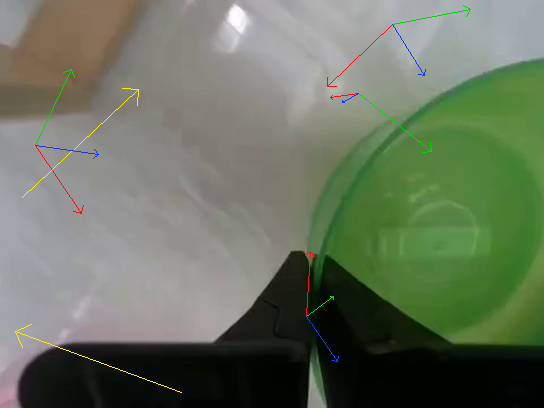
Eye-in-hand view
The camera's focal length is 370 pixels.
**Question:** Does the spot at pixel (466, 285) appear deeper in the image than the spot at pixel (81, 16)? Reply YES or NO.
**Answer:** YES

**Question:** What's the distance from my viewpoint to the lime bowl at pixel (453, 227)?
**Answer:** 13.8cm

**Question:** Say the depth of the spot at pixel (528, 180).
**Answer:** 13.3cm

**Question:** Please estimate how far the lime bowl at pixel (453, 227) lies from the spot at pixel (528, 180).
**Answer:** 3.1cm

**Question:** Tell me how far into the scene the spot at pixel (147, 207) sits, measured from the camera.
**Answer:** 14.1cm

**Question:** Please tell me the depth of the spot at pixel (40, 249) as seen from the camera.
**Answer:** 14.1cm

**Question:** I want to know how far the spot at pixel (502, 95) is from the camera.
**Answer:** 11.6cm

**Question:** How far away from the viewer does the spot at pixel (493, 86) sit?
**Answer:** 11.4cm

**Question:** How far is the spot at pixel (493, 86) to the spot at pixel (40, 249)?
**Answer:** 17.1cm

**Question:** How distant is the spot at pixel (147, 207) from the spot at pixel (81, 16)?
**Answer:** 6.9cm

